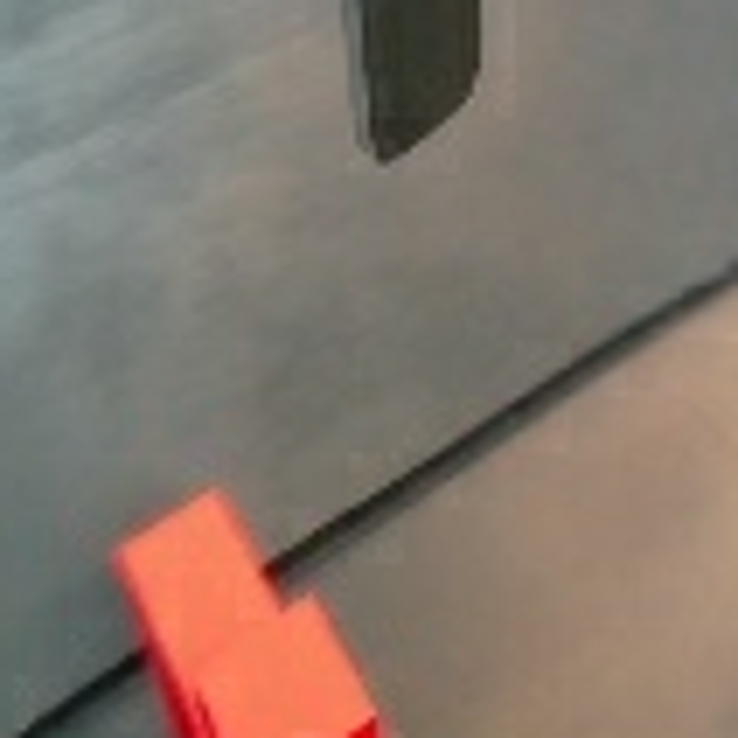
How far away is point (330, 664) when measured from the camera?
0.24m

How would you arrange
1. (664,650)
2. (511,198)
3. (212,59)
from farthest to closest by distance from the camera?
(511,198)
(212,59)
(664,650)

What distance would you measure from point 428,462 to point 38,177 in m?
0.14

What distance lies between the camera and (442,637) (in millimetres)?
366

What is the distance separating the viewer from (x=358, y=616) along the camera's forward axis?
374mm

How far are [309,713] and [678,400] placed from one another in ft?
0.74

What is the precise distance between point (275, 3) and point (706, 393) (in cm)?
19.2

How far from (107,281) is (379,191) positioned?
94 mm

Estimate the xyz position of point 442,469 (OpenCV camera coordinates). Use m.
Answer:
(0.028, 0.028, 0.406)

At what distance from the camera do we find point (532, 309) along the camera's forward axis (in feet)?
1.36

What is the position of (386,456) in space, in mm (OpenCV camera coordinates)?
(7, 24, 394)

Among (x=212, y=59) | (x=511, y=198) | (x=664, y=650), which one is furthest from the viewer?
(x=511, y=198)

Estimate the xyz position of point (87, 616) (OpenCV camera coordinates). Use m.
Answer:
(-0.088, 0.059, 0.358)

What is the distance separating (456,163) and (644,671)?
0.15 metres

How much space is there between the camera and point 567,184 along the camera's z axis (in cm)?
42.0

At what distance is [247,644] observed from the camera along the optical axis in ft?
0.82

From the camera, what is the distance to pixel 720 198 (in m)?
0.45

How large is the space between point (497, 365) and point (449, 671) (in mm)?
95

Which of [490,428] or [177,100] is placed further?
[490,428]

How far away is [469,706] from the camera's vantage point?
35.1 centimetres

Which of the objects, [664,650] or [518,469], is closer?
[664,650]

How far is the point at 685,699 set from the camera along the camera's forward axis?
345 millimetres
